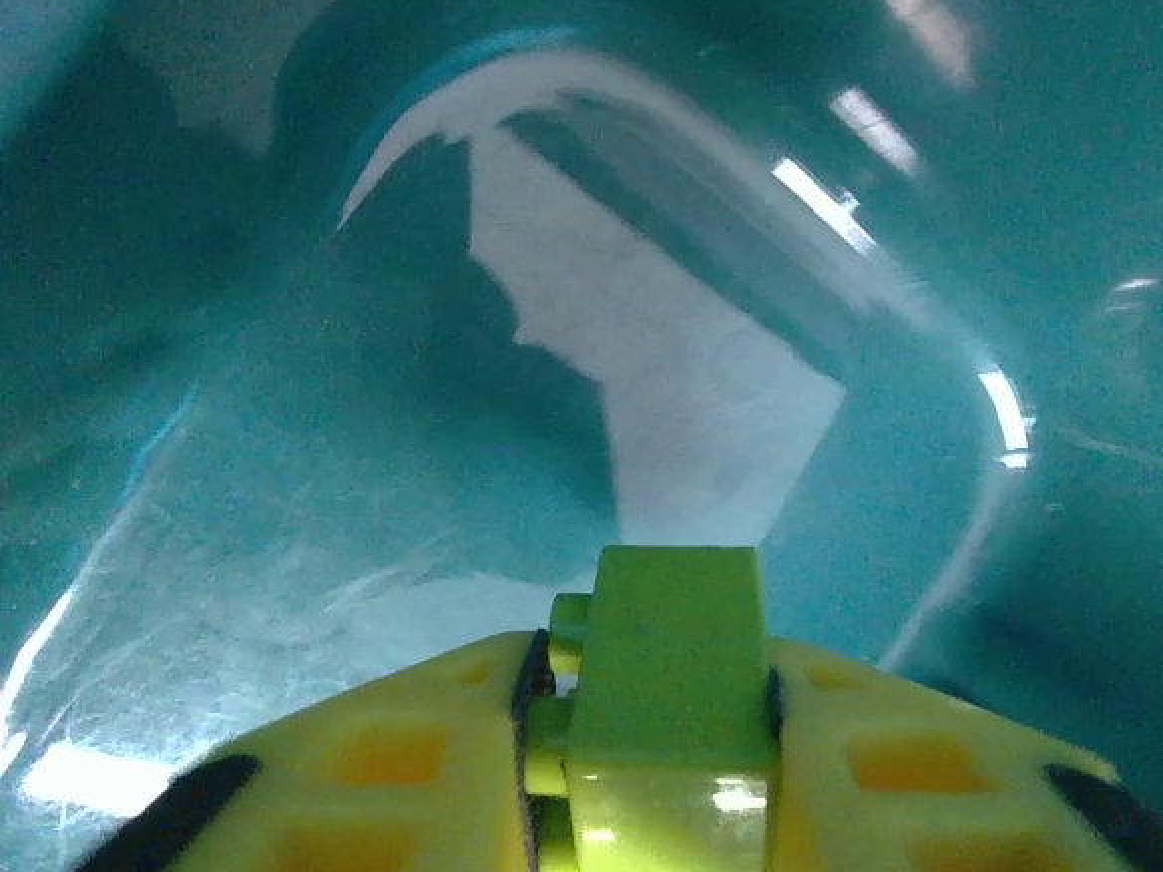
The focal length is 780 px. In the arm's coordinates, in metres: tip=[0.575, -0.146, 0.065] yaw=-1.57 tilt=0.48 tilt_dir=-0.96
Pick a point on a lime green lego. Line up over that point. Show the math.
Lime green lego: pixel (668, 673)
Where the gripper would land: (647, 677)
Error right in the picture: about -0.003 m
Error up in the picture: about 0.009 m
Picture right, in the arm's axes = (cos(yaw), sin(yaw)) = (cos(-1.57), sin(-1.57)) = (0.001, -1.000)
Picture up, in the arm's axes = (-sin(yaw), cos(yaw)) = (1.000, 0.001)
Move = error right * picture right + error up * picture up = -0.003 * (0.001, -1.000) + 0.009 * (1.000, 0.001) = (0.009, 0.003) m
Target = tip + move = (0.575, -0.146) + (0.009, 0.003) = (0.584, -0.143) m
Distance to move = sqrt(0.009^2 + 0.003^2) = 0.009 m
Lined up to begin with (within 0.02 m)? 0.009 < 0.02, so yes
